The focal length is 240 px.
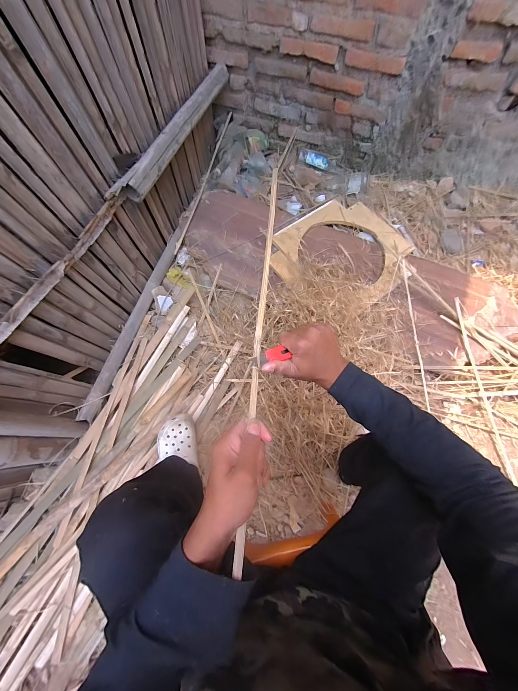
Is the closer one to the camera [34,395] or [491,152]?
[34,395]

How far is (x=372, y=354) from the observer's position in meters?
0.739

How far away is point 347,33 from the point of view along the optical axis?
2.656 ft

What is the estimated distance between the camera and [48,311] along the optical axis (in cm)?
58.9

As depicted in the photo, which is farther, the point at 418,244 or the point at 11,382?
the point at 418,244

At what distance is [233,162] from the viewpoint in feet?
3.397

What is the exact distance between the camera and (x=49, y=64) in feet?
1.539

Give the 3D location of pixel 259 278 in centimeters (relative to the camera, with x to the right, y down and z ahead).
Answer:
(0.3, -24.6, 89.9)

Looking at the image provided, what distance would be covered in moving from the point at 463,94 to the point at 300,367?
48.71 inches

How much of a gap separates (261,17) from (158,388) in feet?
4.283

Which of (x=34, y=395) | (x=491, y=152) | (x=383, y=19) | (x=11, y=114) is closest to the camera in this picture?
(x=11, y=114)

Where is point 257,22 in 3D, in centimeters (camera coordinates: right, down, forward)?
(-0.4, -112.9, 85.4)

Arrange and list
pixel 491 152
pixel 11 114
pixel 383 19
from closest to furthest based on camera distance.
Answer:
pixel 11 114 < pixel 383 19 < pixel 491 152

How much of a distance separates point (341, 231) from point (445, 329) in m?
0.525

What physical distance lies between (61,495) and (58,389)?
0.281 metres

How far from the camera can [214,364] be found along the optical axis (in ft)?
2.702

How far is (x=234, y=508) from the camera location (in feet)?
0.797

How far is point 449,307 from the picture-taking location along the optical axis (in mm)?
787

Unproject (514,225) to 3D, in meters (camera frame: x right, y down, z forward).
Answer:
(1.069, -0.501, 1.022)

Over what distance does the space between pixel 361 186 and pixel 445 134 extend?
0.332m

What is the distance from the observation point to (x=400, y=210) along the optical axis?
1029 millimetres

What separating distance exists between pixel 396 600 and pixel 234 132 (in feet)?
5.158
